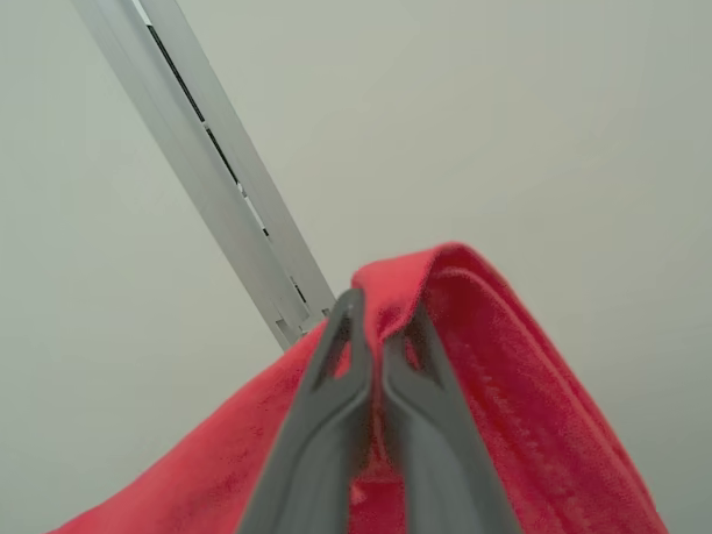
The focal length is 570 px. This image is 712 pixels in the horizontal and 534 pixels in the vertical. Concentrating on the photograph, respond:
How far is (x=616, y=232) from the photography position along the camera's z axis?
42.9 cm

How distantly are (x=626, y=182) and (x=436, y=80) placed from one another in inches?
6.12

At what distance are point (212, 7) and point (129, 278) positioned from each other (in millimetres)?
280

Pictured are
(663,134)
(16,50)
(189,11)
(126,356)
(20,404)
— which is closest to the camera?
(663,134)

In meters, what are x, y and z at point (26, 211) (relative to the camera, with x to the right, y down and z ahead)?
(-0.332, -0.056, 0.573)

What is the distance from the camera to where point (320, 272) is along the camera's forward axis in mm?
514

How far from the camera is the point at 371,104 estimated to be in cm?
43.5

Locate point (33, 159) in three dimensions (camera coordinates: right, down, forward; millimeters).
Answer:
(-309, -103, 544)

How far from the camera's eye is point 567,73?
39.0 centimetres

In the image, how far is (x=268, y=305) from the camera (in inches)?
21.52

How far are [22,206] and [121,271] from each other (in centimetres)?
11.9

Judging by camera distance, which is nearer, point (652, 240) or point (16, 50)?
point (652, 240)

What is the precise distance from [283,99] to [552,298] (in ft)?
0.882

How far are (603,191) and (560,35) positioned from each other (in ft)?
0.380

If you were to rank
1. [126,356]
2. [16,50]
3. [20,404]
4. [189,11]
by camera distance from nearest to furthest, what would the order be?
[189,11]
[16,50]
[126,356]
[20,404]

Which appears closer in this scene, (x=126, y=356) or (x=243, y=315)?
(x=243, y=315)

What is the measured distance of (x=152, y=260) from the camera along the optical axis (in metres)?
0.559

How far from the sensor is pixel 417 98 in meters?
0.424

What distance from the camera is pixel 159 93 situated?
18.91 inches

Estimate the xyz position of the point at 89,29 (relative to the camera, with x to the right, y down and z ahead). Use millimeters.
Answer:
(-221, -197, 469)

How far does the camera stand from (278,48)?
1.427ft

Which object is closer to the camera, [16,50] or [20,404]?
[16,50]

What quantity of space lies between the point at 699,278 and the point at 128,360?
55.3 centimetres
